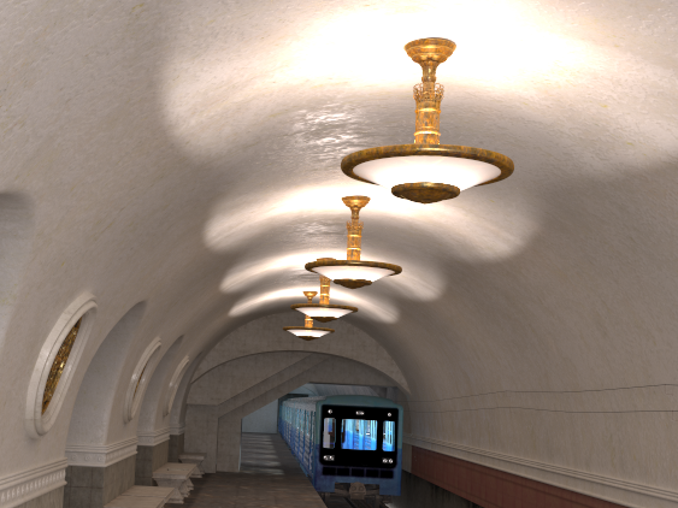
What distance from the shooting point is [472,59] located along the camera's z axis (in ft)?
22.0

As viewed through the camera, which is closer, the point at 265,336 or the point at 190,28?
the point at 190,28

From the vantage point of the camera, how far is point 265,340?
2533cm

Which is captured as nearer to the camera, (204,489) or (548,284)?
(548,284)

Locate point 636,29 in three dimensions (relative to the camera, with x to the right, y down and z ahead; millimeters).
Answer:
(1539, -1168, 5771)

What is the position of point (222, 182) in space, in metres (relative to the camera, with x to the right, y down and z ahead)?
(-0.97, -0.60, 8.86)

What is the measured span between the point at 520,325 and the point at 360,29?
7929 mm

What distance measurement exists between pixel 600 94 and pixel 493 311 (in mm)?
7565

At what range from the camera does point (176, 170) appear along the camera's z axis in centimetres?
759

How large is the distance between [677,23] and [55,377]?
546 centimetres

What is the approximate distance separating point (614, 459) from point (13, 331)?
7079 millimetres

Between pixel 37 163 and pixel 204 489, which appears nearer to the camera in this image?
pixel 37 163

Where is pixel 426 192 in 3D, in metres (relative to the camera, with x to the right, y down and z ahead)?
(0.50, -0.36, 6.24)

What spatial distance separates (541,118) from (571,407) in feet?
20.0

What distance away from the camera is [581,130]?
7.47m

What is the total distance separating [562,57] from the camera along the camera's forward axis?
6.41 meters

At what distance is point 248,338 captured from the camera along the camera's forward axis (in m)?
25.3

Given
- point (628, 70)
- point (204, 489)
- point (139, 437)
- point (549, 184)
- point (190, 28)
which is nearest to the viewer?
point (190, 28)

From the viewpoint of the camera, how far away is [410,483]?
26.8 metres

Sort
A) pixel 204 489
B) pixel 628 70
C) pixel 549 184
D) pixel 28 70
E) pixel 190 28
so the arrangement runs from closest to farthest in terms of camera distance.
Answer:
pixel 28 70
pixel 190 28
pixel 628 70
pixel 549 184
pixel 204 489

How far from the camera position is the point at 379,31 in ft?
20.3

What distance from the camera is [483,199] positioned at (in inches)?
399

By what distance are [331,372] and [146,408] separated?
9878mm
